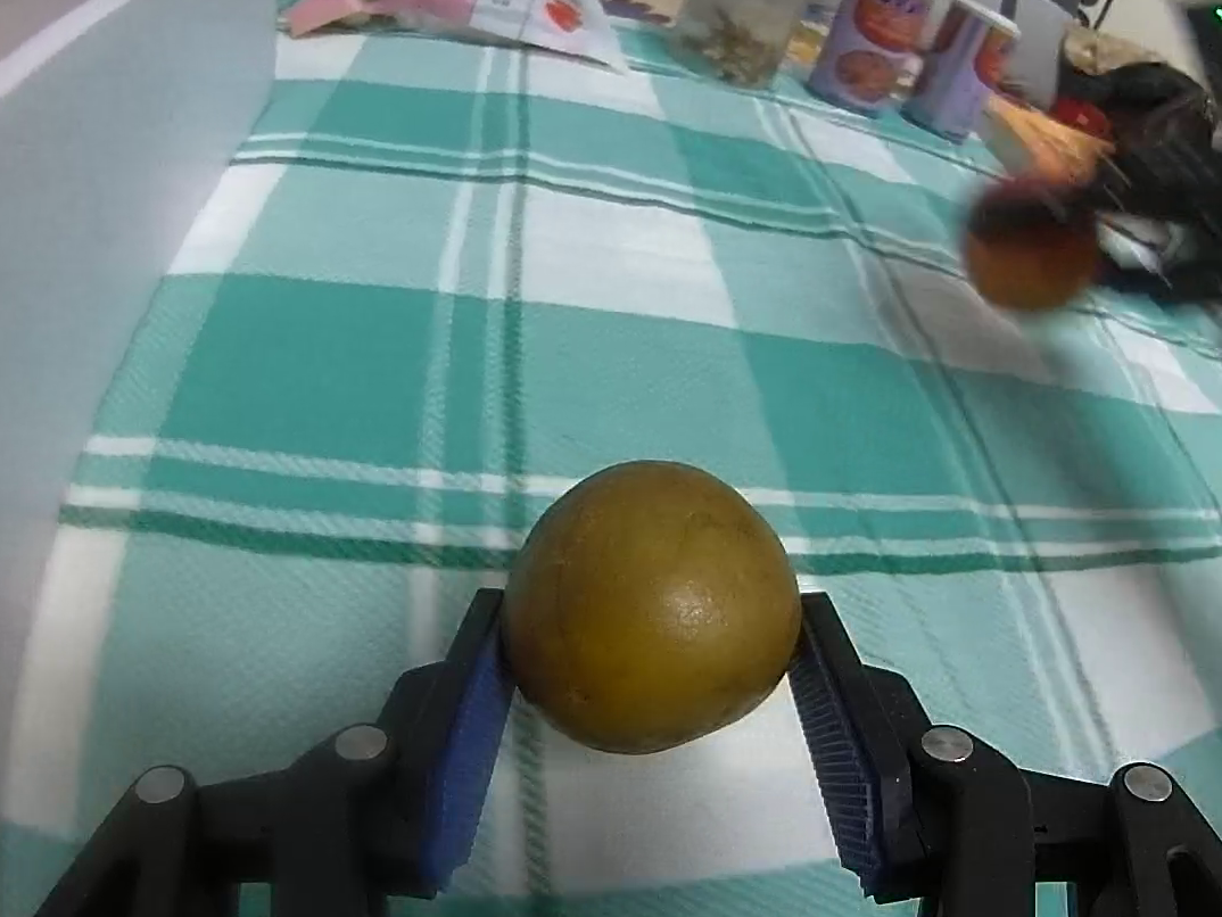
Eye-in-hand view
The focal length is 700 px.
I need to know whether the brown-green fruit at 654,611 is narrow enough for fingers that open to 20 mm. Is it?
no

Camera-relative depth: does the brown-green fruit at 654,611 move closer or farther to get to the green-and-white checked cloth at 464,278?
farther

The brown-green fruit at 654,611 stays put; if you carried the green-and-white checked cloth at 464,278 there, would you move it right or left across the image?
right

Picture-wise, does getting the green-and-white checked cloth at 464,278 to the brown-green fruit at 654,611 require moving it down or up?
down

